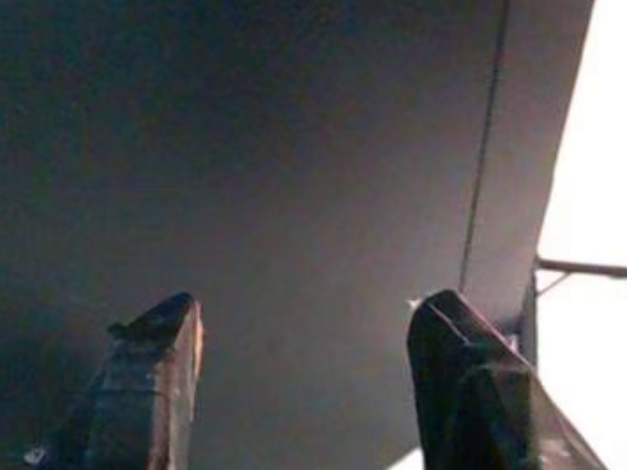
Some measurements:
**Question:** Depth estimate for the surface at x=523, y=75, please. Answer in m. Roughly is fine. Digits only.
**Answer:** 0.67

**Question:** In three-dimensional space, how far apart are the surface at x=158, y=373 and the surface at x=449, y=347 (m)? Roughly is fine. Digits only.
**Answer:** 0.04

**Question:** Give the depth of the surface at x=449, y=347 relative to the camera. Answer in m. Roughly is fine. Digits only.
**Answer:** 0.09

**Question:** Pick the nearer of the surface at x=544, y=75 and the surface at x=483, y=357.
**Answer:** surface at x=483, y=357

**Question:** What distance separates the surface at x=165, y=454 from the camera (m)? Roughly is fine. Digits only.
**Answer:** 0.07

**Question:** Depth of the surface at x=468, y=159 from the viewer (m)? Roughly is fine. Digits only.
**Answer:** 0.67

